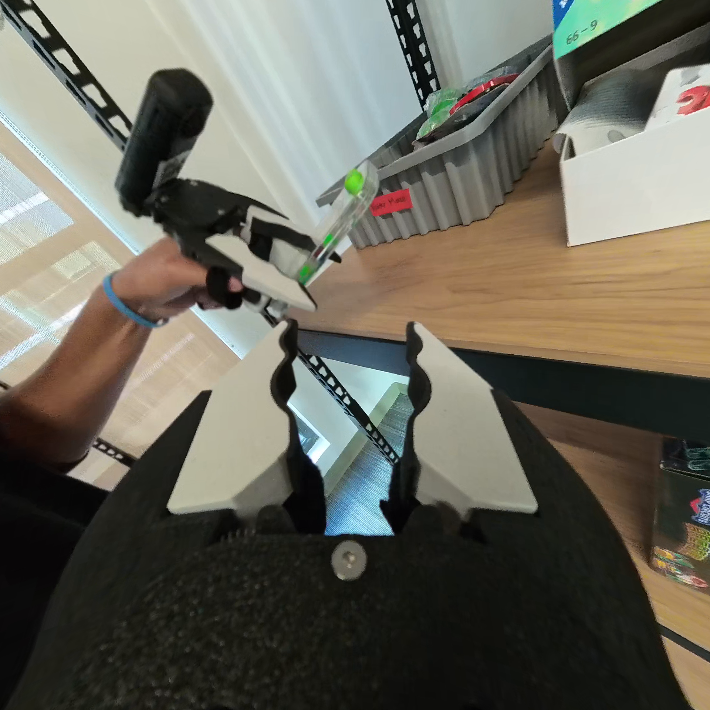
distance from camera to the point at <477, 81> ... 19.9 in
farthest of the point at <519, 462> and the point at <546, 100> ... the point at <546, 100>
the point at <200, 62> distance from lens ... 38.5 in
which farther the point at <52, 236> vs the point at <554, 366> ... the point at <52, 236>
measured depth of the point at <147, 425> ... 42.2 in
